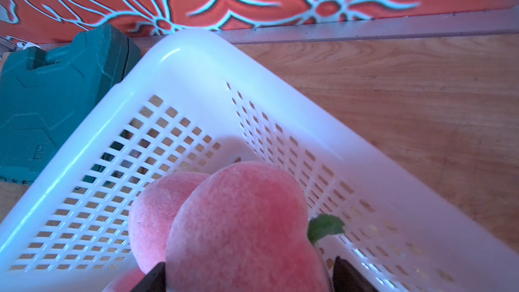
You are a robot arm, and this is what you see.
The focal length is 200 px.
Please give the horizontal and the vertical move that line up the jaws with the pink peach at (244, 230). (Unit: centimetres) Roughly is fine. 0 to the left, 4 up
